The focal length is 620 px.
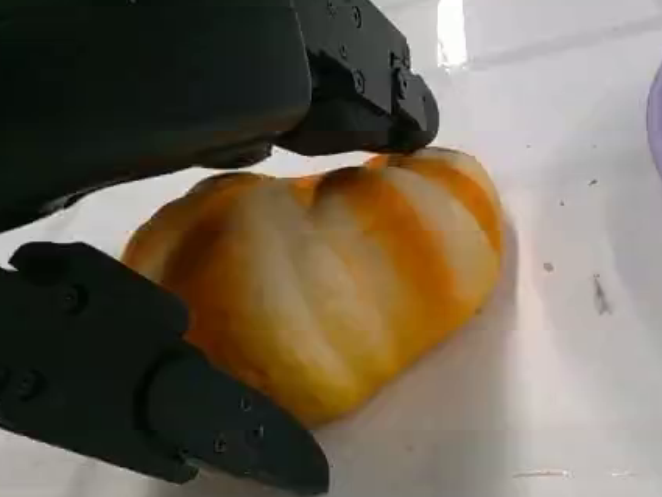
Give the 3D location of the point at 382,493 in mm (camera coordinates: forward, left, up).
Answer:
(130, -11, -53)

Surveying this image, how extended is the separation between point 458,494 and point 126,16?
0.107 m

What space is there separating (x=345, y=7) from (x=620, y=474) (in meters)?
0.105

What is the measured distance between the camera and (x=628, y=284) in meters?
0.152

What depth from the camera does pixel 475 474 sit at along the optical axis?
12.7 cm

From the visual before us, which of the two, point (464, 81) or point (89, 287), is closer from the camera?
point (89, 287)

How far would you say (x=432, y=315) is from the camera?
0.473ft

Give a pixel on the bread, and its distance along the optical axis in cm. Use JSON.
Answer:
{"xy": [329, 271], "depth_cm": 13.2}

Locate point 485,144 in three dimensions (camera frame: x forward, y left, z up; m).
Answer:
(0.217, -0.054, 0.036)

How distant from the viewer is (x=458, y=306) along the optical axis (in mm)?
147

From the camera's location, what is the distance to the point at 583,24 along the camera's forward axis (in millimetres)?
260

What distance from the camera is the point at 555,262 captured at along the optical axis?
0.542 feet

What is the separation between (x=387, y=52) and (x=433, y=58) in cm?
15.5

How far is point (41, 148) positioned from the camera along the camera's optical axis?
2.40 inches

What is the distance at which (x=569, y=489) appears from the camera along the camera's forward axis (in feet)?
0.388

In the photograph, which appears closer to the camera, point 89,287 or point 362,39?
point 89,287

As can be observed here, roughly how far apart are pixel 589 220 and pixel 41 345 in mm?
146

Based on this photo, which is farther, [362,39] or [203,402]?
[362,39]
